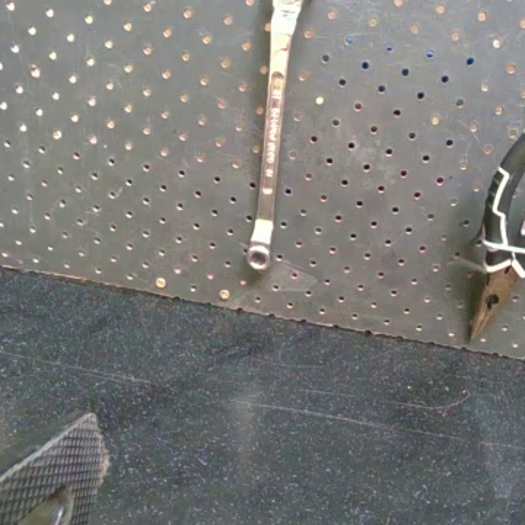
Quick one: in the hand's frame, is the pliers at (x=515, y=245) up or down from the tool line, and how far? 2.0 inches down
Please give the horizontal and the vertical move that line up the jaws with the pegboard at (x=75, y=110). 7.4 inches left / 0.9 inches up
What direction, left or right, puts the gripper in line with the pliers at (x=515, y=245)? right
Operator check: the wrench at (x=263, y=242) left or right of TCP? left
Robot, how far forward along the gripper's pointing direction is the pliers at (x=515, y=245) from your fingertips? about 8.5 inches
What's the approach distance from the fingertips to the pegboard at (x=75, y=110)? about 10.1 inches
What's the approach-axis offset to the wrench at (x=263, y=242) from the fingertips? about 9.2 inches
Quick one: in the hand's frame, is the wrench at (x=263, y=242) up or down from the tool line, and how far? 2.5 inches down
